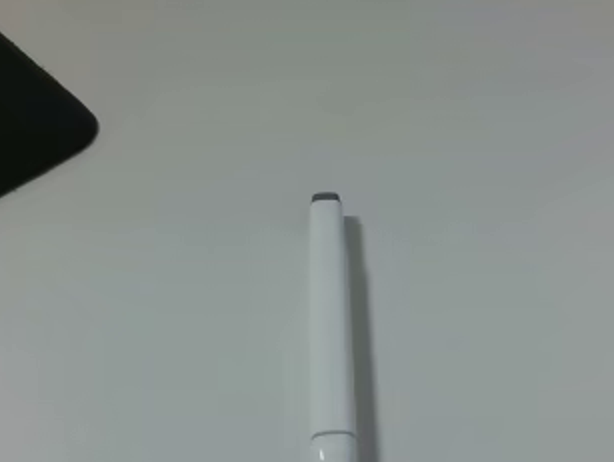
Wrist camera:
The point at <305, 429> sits 43 cm from the camera.
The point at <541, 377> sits 45 cm from the camera.
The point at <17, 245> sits 50 cm from the camera.
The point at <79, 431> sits 44 cm from the camera.
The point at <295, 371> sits 45 cm from the camera.
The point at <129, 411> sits 44 cm from the camera.
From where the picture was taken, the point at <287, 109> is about 56 cm away.
